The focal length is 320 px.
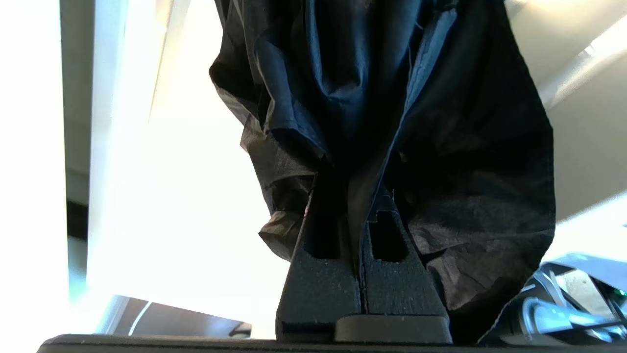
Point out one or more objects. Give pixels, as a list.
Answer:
- umbrella fabric [440,123]

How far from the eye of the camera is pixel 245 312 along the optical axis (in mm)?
414
